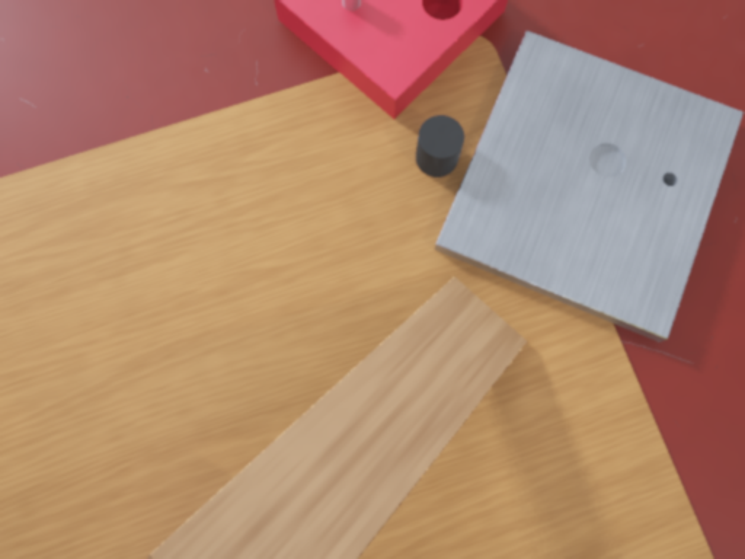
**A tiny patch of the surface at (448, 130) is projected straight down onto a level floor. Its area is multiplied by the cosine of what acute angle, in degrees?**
About 0°

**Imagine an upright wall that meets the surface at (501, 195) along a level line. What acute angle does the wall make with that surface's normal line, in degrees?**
About 0°

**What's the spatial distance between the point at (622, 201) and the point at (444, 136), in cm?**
About 10 cm

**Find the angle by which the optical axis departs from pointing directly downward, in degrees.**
About 13°

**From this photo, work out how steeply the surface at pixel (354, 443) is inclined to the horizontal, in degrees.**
About 38°

